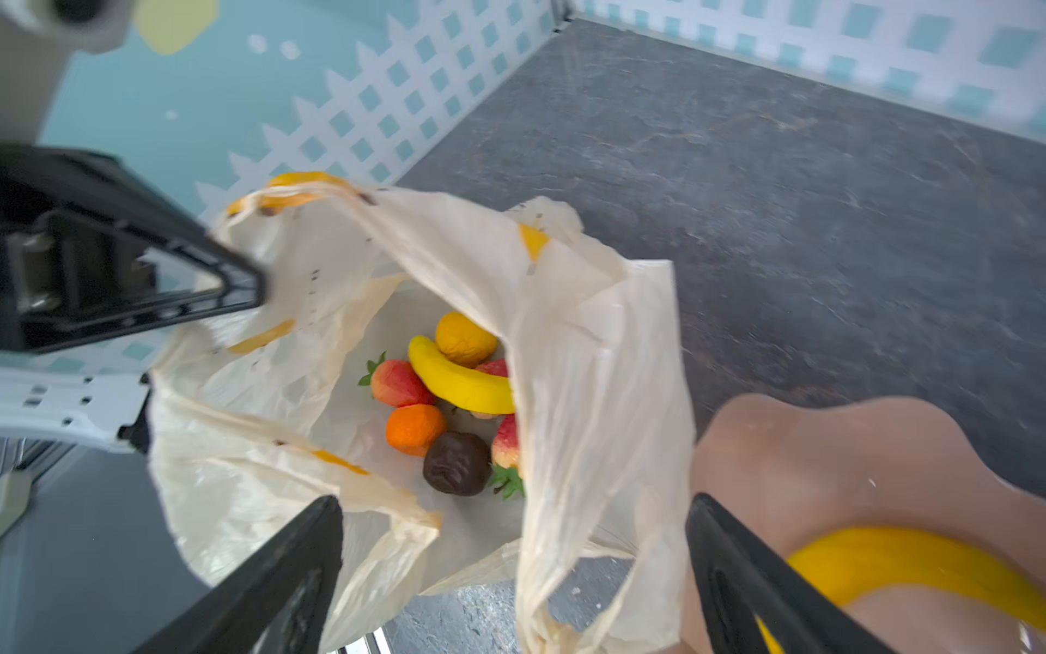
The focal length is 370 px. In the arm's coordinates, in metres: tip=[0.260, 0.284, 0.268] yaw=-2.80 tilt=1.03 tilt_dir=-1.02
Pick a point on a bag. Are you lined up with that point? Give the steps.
Bag: pixel (405, 232)
Going straight down, the gripper lands at: (568, 528)
Gap right in the image: about -0.042 m
Gap up in the image: about 0.097 m
Image right, in the arm's axes = (cos(yaw), sin(yaw)) = (cos(-2.80), sin(-2.80)) = (-0.942, -0.335)
Image up, in the arm's axes = (-sin(yaw), cos(yaw)) = (0.335, -0.942)
Move = gap right * image right + gap up * image up = -0.042 * (-0.942, -0.335) + 0.097 * (0.335, -0.942) = (0.072, -0.077) m
Target = tip + move = (0.260, 0.284) + (0.072, -0.077) = (0.332, 0.207) m
Length of the move = sqrt(0.072^2 + (-0.077)^2) = 0.105 m
Lined up (within 0.02 m)? 0.105 >= 0.02, so no
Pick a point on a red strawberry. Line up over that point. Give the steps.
Red strawberry: pixel (397, 387)
Going straight down, the gripper lands at: (568, 528)
Gap right in the image: about -0.197 m
Gap up in the image: about 0.127 m
Image right, in the arm's axes = (cos(yaw), sin(yaw)) = (cos(-2.80), sin(-2.80)) = (-0.942, -0.335)
Image up, in the arm's axes = (-sin(yaw), cos(yaw)) = (0.335, -0.942)
Move = gap right * image right + gap up * image up = -0.197 * (-0.942, -0.335) + 0.127 * (0.335, -0.942) = (0.228, -0.054) m
Target = tip + move = (0.260, 0.284) + (0.228, -0.054) = (0.488, 0.230) m
Length of the move = sqrt(0.228^2 + (-0.054)^2) = 0.234 m
Lined up before the move (within 0.02 m)? 0.234 >= 0.02, so no
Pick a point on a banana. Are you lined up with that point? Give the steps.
Banana: pixel (477, 391)
Going straight down, the gripper lands at: (568, 528)
Gap right in the image: about -0.097 m
Gap up in the image: about 0.104 m
Image right, in the arm's axes = (cos(yaw), sin(yaw)) = (cos(-2.80), sin(-2.80)) = (-0.942, -0.335)
Image up, in the arm's axes = (-sin(yaw), cos(yaw)) = (0.335, -0.942)
Move = gap right * image right + gap up * image up = -0.097 * (-0.942, -0.335) + 0.104 * (0.335, -0.942) = (0.126, -0.065) m
Target = tip + move = (0.260, 0.284) + (0.126, -0.065) = (0.386, 0.219) m
Length of the move = sqrt(0.126^2 + (-0.065)^2) = 0.142 m
Lined up (within 0.02 m)? 0.142 >= 0.02, so no
